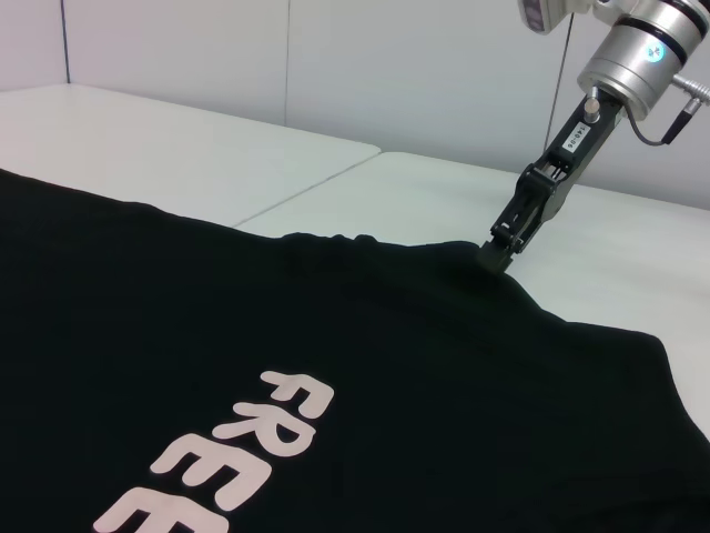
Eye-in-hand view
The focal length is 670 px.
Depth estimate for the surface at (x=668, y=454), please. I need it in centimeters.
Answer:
35.5 centimeters
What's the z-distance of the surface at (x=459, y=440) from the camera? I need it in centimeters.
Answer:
35.4 centimeters
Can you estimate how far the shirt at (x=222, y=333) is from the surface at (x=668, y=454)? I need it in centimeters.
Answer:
26.4 centimeters
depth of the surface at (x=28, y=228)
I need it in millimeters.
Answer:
548 millimeters
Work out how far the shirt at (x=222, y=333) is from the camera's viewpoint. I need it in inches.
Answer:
17.0 inches
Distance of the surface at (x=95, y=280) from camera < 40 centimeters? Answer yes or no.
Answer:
no
